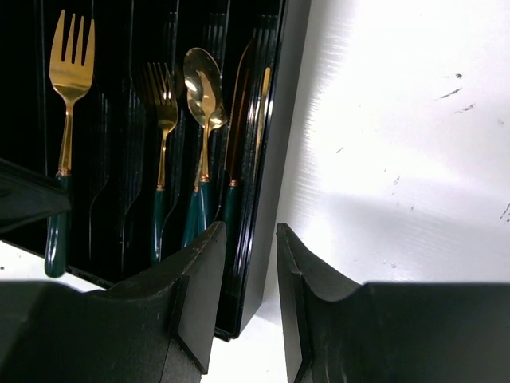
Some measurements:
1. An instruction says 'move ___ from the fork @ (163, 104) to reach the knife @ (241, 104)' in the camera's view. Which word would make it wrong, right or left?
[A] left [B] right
A
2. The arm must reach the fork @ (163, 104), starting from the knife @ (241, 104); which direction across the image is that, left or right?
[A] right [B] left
B
